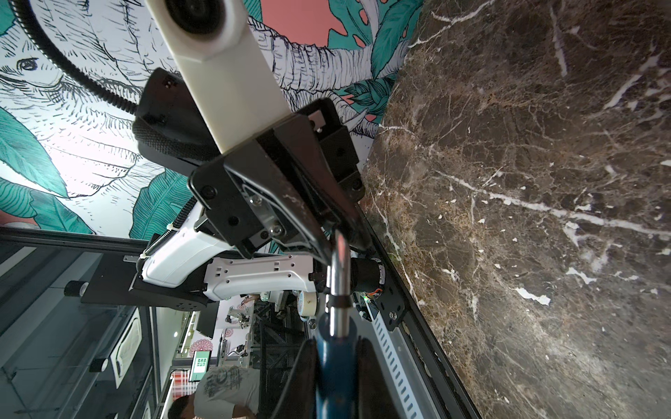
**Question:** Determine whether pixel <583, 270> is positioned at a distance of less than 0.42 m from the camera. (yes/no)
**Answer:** Yes

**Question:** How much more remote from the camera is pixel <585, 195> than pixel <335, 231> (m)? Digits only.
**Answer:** 0.12

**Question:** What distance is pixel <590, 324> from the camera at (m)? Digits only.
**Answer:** 0.19

